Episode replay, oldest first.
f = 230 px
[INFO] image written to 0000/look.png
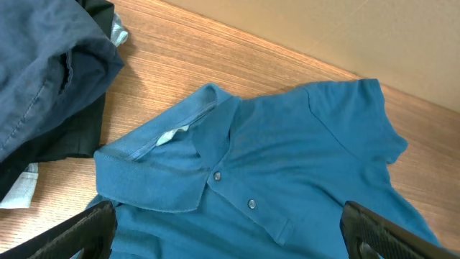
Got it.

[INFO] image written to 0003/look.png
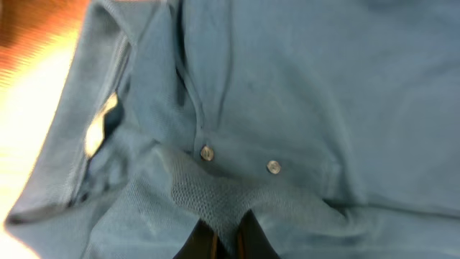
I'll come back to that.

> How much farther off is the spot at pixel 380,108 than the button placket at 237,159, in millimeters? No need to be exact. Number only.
41
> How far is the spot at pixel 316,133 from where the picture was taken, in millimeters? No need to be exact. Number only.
208
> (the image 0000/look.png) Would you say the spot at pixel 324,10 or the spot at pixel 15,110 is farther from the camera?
spot at pixel 324,10
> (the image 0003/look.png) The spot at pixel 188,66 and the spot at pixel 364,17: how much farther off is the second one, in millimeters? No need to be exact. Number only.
46
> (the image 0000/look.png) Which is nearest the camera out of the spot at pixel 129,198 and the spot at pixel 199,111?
spot at pixel 129,198
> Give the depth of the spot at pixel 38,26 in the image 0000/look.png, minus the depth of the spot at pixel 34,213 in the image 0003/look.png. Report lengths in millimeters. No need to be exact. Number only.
50
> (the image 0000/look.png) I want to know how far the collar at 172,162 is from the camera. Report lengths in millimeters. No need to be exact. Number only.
291
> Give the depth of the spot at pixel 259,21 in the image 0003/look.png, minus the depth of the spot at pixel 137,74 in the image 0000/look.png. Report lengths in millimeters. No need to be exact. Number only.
-116
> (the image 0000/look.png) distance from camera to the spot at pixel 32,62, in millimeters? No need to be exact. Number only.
189
